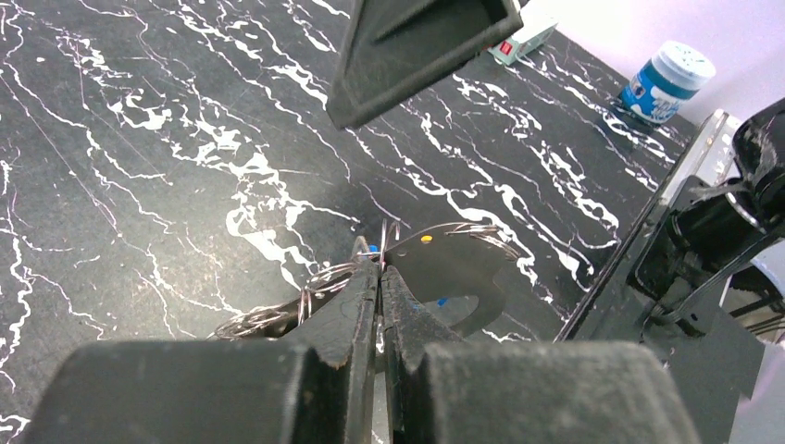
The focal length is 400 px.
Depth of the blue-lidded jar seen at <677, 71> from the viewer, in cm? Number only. 43.8
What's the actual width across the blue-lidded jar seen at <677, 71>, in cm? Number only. 6.1
